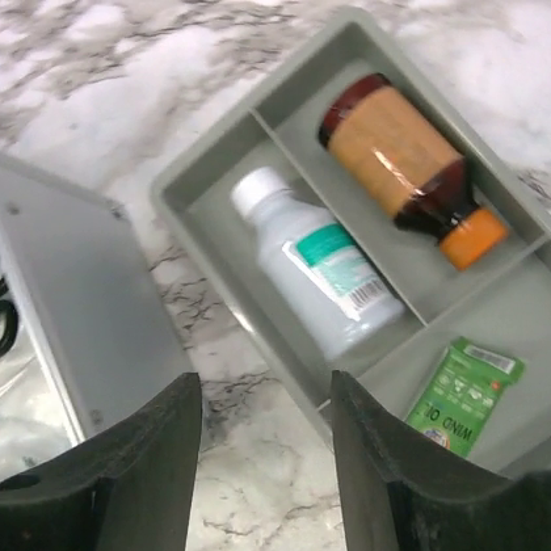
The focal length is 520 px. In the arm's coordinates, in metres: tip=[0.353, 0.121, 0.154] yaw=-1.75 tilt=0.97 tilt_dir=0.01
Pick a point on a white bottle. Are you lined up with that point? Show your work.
White bottle: pixel (310, 256)
Going straight down, the gripper lands at: (342, 371)
Gap right in the image ~ -0.006 m
Gap up in the image ~ 0.055 m
Image right, in the arm's axes = (cos(yaw), sin(yaw)) = (cos(-1.75), sin(-1.75)) = (-0.178, -0.984)
Image up, in the arm's axes = (-sin(yaw), cos(yaw)) = (0.984, -0.178)
Move = gap right * image right + gap up * image up = -0.006 * (-0.178, -0.984) + 0.055 * (0.984, -0.178) = (0.055, -0.004) m
New position = tip + move = (0.353, 0.121) + (0.055, -0.004) = (0.408, 0.117) m
Length of the move = sqrt(0.055**2 + (-0.004)**2) = 0.055 m
Lined up (within 0.02 m)? 0.055 >= 0.02, so no
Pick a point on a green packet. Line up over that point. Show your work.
Green packet: pixel (455, 406)
Going straight down, the gripper lands at: (342, 371)
Gap right in the image ~ 0.057 m
Gap up in the image ~ -0.016 m
Image right, in the arm's axes = (cos(yaw), sin(yaw)) = (cos(-1.75), sin(-1.75)) = (-0.178, -0.984)
Image up, in the arm's axes = (-sin(yaw), cos(yaw)) = (0.984, -0.178)
Move = gap right * image right + gap up * image up = 0.057 * (-0.178, -0.984) + (-0.016) * (0.984, -0.178) = (-0.026, -0.053) m
New position = tip + move = (0.353, 0.121) + (-0.026, -0.053) = (0.327, 0.068) m
Length of the move = sqrt((-0.026)**2 + (-0.053)**2) = 0.059 m
Lined up to begin with (within 0.02 m)? 0.059 >= 0.02, so no
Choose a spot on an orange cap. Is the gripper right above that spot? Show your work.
Orange cap: pixel (482, 230)
Going straight down, the gripper lands at: (342, 371)
Gap right in the image ~ 0.071 m
Gap up in the image ~ 0.064 m
Image right, in the arm's axes = (cos(yaw), sin(yaw)) = (cos(-1.75), sin(-1.75)) = (-0.178, -0.984)
Image up, in the arm's axes = (-sin(yaw), cos(yaw)) = (0.984, -0.178)
Move = gap right * image right + gap up * image up = 0.071 * (-0.178, -0.984) + 0.064 * (0.984, -0.178) = (0.050, -0.081) m
New position = tip + move = (0.353, 0.121) + (0.050, -0.081) = (0.403, 0.040) m
Length of the move = sqrt(0.050**2 + (-0.081)**2) = 0.095 m
Lined up (within 0.02 m)? 0.095 >= 0.02, so no
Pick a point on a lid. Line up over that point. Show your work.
Lid: pixel (263, 183)
Going straight down, the gripper lands at: (342, 371)
Gap right in the image ~ -0.031 m
Gap up in the image ~ 0.094 m
Image right, in the arm's axes = (cos(yaw), sin(yaw)) = (cos(-1.75), sin(-1.75)) = (-0.178, -0.984)
Image up, in the arm's axes = (-sin(yaw), cos(yaw)) = (0.984, -0.178)
Move = gap right * image right + gap up * image up = -0.031 * (-0.178, -0.984) + 0.094 * (0.984, -0.178) = (0.098, 0.014) m
New position = tip + move = (0.353, 0.121) + (0.098, 0.014) = (0.451, 0.135) m
Length of the move = sqrt(0.098**2 + 0.014**2) = 0.099 m
Lined up to begin with (within 0.02 m)? 0.099 >= 0.02, so no
